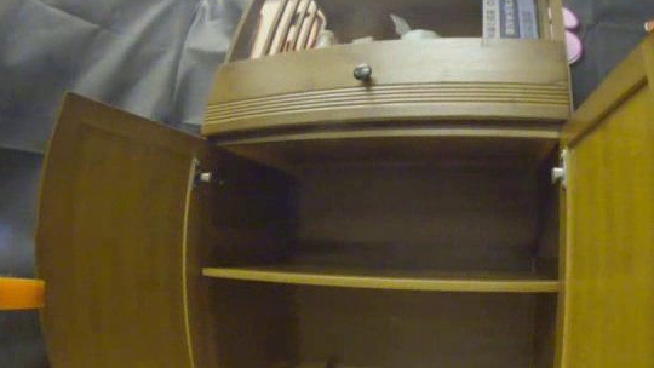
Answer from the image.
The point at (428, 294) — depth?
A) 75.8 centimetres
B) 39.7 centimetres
A) 75.8 centimetres
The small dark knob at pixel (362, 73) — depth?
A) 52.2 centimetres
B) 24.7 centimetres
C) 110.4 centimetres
A) 52.2 centimetres
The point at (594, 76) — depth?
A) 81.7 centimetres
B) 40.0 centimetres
A) 81.7 centimetres
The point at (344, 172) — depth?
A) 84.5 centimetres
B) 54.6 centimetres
A) 84.5 centimetres
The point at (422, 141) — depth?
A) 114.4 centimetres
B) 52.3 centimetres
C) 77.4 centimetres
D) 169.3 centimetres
B) 52.3 centimetres
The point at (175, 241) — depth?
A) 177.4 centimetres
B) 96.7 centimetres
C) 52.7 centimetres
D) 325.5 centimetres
C) 52.7 centimetres
